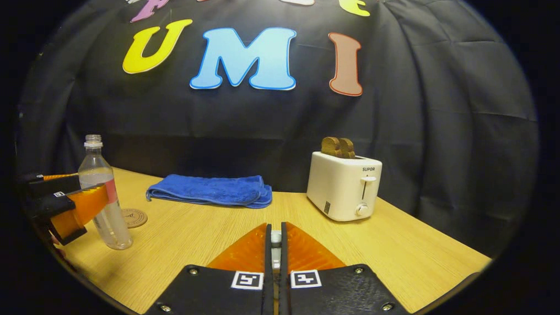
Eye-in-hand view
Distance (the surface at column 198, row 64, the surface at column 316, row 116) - 45.8 centimeters
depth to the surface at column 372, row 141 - 61.7 centimeters
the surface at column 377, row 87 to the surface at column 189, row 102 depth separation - 9.0 centimeters
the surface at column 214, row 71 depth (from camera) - 48.9 centimeters
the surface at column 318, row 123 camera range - 57.3 centimeters
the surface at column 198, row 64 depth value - 47.6 centimeters
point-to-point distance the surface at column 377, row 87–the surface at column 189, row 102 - 71.3 centimeters
